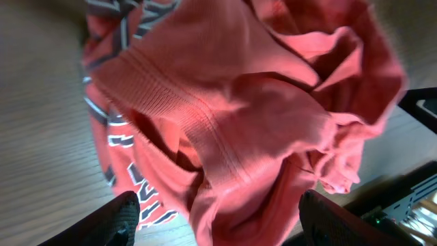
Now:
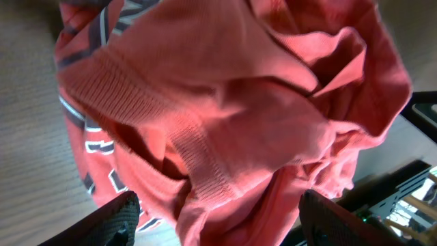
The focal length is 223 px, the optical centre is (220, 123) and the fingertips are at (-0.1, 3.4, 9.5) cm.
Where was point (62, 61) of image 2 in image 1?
[89, 64]
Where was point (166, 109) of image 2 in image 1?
[181, 101]
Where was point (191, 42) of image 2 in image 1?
[202, 43]
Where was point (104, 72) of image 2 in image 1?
[129, 68]
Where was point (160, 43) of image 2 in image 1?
[175, 44]
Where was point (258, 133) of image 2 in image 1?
[263, 124]
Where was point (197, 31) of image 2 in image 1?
[207, 34]
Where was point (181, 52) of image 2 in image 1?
[193, 52]
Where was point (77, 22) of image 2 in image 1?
[101, 30]
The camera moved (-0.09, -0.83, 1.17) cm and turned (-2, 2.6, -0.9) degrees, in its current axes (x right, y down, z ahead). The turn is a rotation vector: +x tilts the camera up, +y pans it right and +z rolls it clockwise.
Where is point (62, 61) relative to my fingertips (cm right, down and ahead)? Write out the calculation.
In image 1: (89, 64)
Lens distortion: small
With the camera's turn undone = (89, 64) rotated by (2, -2.6, 0.9) degrees = (75, 52)
Parallax in x = 75 − 62 = 13 px
Pixels from centre = 75 − 220 = -145 px
Depth = (focal length × move right − pixels from centre × move ahead) ÷ parallax = (223 × (-0.09) − (-145) × 1.17) ÷ 13 = (-20.07 − (-169.65)) ÷ 13 = 149.58 ÷ 13 = 11.5 cm
Right of the camera ≈ -8.3 cm
Down from the camera ≈ -3.3 cm
From the fingertips = (right, down, depth) − fingertips = (-8.3, -3.3, 11.5) − (-0.1, 3.4, 9.5) = (-8.2, -6.7, 2.0) cm
Would closing now pinch that exact spot? no
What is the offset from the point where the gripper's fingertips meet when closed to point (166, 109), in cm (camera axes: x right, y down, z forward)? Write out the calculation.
In image 1: (181, 101)
Lens distortion: small
With the camera's turn undone = (181, 101) rotated by (2, -2.6, 0.9) degrees = (171, 92)
Parallax in y = 92 − 109 = -17 px
Pixels from centre = 92 − 123 = -31 px
Depth = (focal length × move down − pixels from centre × move ahead) ÷ parallax = (223 × (-0.83) − (-31) × 1.17) ÷ (-17) = (-185.09 − (-36.27)) ÷ (-17) = -148.82 ÷ (-17) = 8.8 cm
Right of the camera = (x − centre x) × depth ÷ focal length = (166 − 220) × 8.8 ÷ 223 = -2.1 cm
Down from the camera = (y − centre y) × depth ÷ focal length = (109 − 123) × 8.8 ÷ 223 = -0.6 cm
From the fingertips = (right, down, depth) − fingertips = (-2.1, -0.6, 8.8) − (-0.1, 3.4, 9.5) = (-2.0, -4.0, -0.7) cm
Would closing now pinch that exact spot? no
